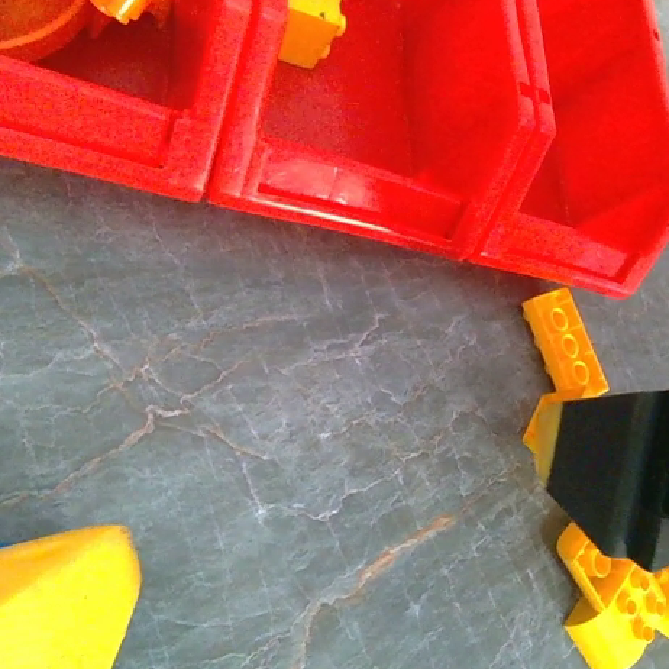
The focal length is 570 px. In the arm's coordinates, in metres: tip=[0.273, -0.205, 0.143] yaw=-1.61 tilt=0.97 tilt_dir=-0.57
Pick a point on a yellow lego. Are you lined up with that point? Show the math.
Yellow lego: at (316, 22)
Where the gripper would land, going straight down: (191, 548)
Error right in the image ≈ 0.018 m
Error up in the image ≈ 0.214 m
Image right, in the arm's axes = (cos(yaw), sin(yaw)) = (cos(-1.61), sin(-1.61)) = (-0.039, -0.999)
Image up, in the arm's axes = (-sin(yaw), cos(yaw)) = (0.999, -0.039)
Move = error right × image right + error up × image up = 0.018 × (-0.039, -0.999) + 0.214 × (0.999, -0.039) = (0.213, -0.026) m
Target = tip + move = (0.273, -0.205) + (0.213, -0.026) = (0.486, -0.231) m
Distance to move = √(0.213² + (-0.026)²) = 0.215 m
Lined up (within 0.02 m)? 0.215 ≥ 0.02, so no
